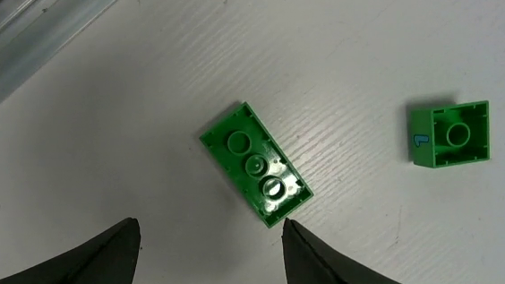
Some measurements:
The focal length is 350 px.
For the smaller green brick at [450, 135], the stationary target, which direction must the green lego at [237, 141] be moved horizontally in the image? -> Right.
Advancing 0.043 metres: do the gripper fingertips stop short of the green lego at [237, 141]? Return a boolean. -> True
